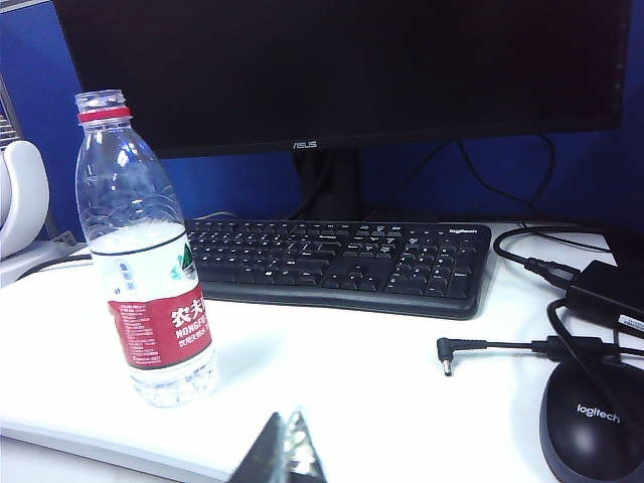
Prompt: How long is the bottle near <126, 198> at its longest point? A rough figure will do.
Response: roughly 22 centimetres

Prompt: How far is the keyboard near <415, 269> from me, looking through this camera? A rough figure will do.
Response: roughly 45 centimetres

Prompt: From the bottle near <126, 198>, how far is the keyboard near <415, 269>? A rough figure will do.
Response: roughly 27 centimetres

